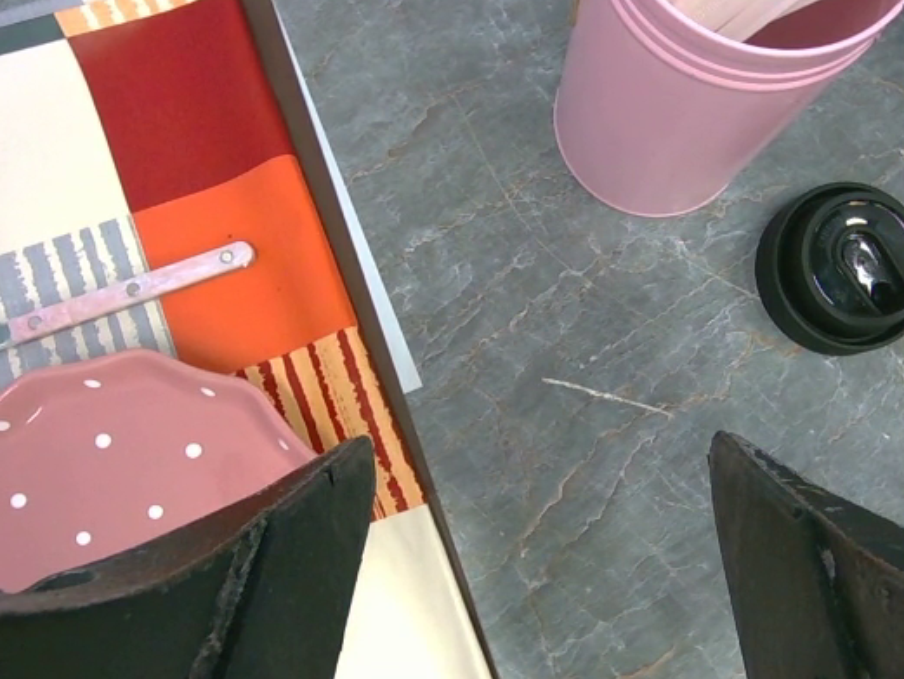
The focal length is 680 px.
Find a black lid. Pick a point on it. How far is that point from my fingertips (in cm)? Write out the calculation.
Where the fingertips would meet: pixel (540, 447), depth ≈ 14.9 cm
Black lid: pixel (844, 256), depth ≈ 33.8 cm
Forward = object depth - fingertip depth = 33.8 - 14.9 = 18.9 cm
Right of the fingertips ≈ 14.9 cm
Down from the fingertips ≈ -7.1 cm
Total distance = sqrt(forward^2 + right^2 + down^2) = sqrt(18.9^2 + 14.9^2 + (-7.1)^2) = 25.1 cm
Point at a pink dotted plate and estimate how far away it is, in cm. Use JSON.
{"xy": [111, 450], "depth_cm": 31.3}
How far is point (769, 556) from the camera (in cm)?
10.8
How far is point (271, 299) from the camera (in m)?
0.334
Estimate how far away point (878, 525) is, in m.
0.094
